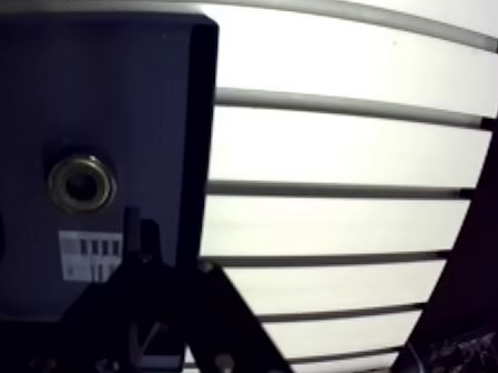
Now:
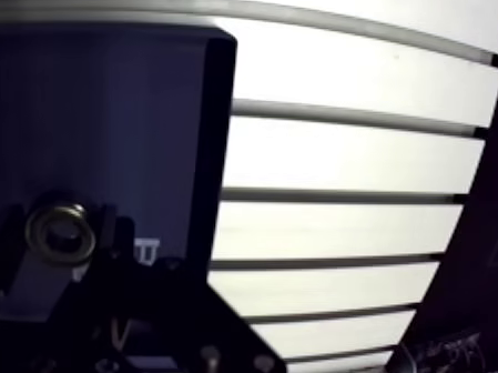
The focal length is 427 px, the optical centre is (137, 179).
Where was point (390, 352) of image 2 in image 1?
[396, 354]
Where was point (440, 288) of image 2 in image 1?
[449, 286]
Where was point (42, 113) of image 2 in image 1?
[26, 106]
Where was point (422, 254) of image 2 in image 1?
[426, 252]
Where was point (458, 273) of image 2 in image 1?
[469, 271]
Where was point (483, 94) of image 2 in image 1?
[489, 83]
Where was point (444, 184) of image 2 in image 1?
[449, 178]
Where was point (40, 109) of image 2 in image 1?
[23, 101]
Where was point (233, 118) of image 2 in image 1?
[217, 108]
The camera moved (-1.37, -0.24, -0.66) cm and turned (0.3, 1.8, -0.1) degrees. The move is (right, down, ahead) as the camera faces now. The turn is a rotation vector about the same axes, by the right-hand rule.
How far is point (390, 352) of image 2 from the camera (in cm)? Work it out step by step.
Same point in image 1: (396, 354)
Lens distortion: too large to triangulate
Depth by eye ≈ 30.8 cm
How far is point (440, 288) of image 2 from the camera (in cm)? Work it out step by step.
Same point in image 1: (449, 286)
Lens distortion: too large to triangulate
Depth by eye ≈ 153.5 cm
